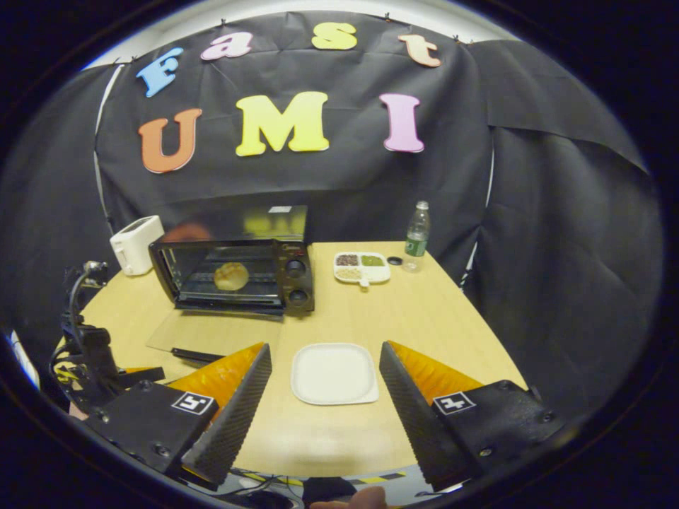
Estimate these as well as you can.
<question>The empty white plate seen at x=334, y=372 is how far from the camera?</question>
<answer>337 mm.</answer>
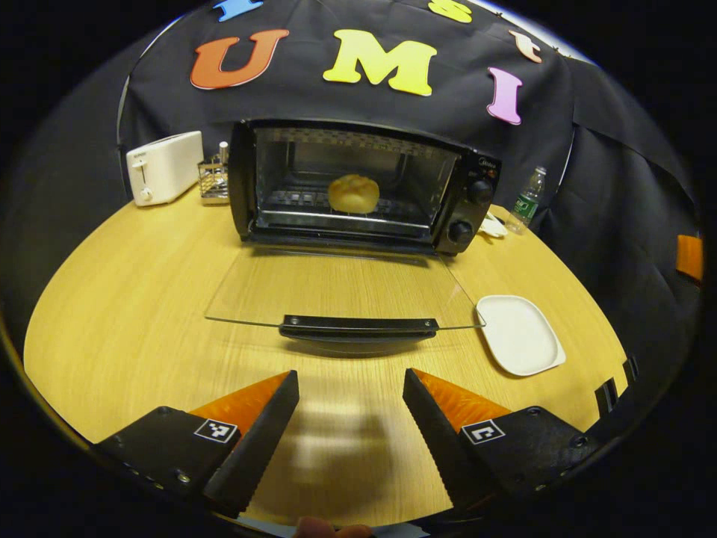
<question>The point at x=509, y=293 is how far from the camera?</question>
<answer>324 mm.</answer>
